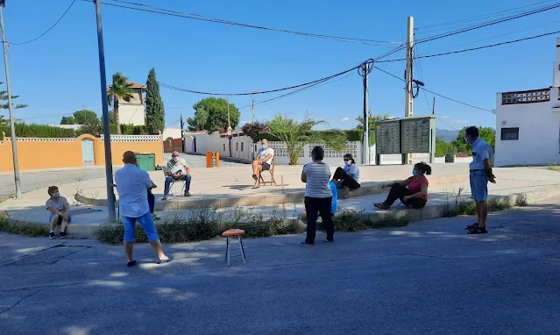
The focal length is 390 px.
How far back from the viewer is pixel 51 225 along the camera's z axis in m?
7.18

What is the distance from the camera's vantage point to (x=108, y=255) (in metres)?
6.02

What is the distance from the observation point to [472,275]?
4.54 metres

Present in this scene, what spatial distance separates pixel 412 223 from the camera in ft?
25.6

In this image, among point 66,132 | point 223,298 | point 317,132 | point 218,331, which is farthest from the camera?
point 66,132

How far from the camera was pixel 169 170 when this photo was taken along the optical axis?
9805 mm

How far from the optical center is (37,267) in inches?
218

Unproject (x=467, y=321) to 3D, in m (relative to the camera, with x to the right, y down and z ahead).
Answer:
(1.64, 1.34, 3.40)

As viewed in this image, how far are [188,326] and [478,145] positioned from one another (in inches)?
214

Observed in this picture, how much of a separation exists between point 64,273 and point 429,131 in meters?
15.8

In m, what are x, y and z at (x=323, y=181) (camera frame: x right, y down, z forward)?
(0.68, 0.21, 6.02)

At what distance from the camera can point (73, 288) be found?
15.1ft

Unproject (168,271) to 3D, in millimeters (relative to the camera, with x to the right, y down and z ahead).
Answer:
(-1479, 1380, 5172)

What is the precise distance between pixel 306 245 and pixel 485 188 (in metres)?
3.20

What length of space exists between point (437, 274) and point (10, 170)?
3075cm

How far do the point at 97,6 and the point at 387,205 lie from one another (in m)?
6.90

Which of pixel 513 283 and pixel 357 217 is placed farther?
pixel 357 217

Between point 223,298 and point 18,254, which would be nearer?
point 223,298

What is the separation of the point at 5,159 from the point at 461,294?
3110 centimetres

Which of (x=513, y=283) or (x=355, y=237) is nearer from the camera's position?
(x=513, y=283)

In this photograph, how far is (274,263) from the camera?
17.6 feet

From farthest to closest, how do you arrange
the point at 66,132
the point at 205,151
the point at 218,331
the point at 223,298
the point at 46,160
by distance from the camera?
the point at 205,151, the point at 66,132, the point at 46,160, the point at 223,298, the point at 218,331

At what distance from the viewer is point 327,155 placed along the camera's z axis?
1084 inches
